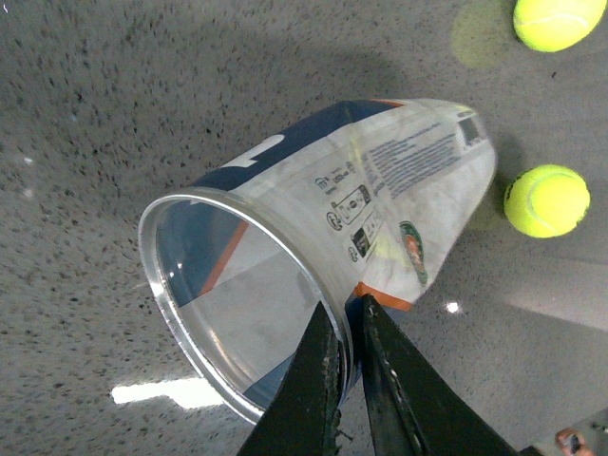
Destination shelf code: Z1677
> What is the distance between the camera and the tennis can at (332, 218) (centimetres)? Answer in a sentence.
The estimated depth of the tennis can at (332, 218) from the camera is 10.8 centimetres.
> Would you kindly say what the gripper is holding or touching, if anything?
The gripper is holding the metal rim of a clear can with a printed label.
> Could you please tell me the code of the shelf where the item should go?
The destination shelf code is Z1677.
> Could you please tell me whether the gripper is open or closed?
Mostly closed
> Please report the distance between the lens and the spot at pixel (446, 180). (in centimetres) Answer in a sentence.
From the lens, the spot at pixel (446, 180) is about 16.6 centimetres away.
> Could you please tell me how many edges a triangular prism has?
A triangular prism has nine edges.
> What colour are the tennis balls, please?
Yellow-green
